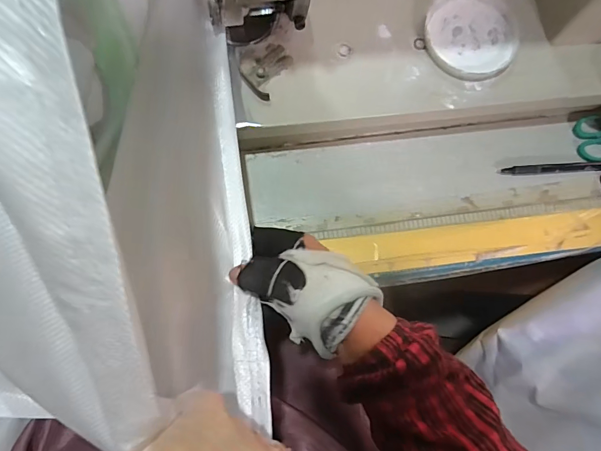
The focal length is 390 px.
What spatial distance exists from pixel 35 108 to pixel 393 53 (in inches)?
13.55

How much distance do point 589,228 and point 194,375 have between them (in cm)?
43.5

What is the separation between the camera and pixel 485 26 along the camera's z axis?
403 mm

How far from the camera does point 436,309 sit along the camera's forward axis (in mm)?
1233

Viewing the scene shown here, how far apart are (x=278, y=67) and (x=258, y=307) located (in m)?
0.23

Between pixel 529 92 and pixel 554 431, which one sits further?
pixel 554 431

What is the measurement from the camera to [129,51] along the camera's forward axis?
1.219 ft

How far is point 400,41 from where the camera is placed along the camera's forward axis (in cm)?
39.8

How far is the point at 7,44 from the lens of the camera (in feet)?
0.41

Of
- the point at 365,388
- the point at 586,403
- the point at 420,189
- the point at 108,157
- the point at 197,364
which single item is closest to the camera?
the point at 365,388

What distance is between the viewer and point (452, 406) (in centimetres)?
26.6

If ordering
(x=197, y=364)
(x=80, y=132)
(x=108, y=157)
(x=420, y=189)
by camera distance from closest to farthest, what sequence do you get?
1. (x=80, y=132)
2. (x=197, y=364)
3. (x=108, y=157)
4. (x=420, y=189)

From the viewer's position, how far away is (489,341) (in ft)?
1.97

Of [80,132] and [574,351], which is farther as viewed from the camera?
[574,351]

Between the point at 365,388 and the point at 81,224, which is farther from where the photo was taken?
the point at 365,388

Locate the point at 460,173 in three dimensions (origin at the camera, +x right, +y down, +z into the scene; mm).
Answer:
(173, -55, 431)

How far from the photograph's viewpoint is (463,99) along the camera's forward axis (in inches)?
15.15

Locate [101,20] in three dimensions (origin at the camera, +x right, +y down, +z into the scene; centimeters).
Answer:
(-17.4, -17.7, 35.8)

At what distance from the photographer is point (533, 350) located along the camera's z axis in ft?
1.77

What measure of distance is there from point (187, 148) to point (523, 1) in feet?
1.20

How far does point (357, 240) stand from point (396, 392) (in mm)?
176

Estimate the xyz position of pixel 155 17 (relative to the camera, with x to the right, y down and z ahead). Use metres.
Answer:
(-0.134, -0.191, 0.380)

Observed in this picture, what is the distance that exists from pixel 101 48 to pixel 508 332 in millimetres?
607
